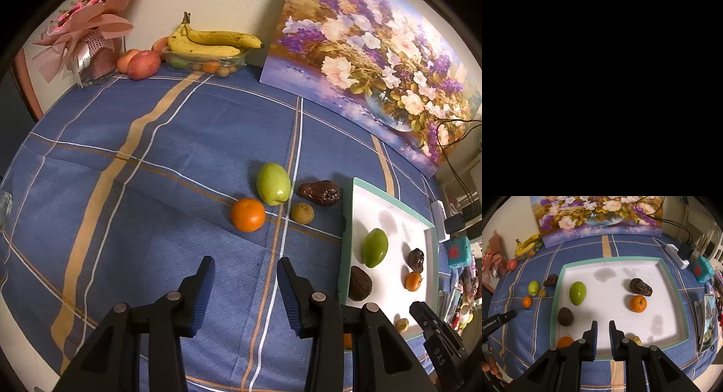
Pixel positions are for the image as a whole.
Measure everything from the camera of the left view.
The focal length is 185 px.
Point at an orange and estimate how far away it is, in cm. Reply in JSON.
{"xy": [247, 214], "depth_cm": 17.9}
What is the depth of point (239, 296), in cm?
17.1
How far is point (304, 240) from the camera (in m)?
0.21
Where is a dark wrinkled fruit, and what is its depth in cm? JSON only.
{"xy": [320, 193], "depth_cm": 21.3}
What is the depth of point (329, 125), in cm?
30.2
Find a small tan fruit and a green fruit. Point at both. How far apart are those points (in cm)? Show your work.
Small tan fruit: pixel (302, 213), depth ≈ 19.8 cm
Green fruit: pixel (273, 184), depth ≈ 19.1 cm
Gap across the image ≈ 4.6 cm
Depth gap = 19.8 − 19.1 = 0.7 cm
Straight-line distance = √(gap across the image² + depth gap²) = √(4.6² + 0.7²) = 4.7 cm
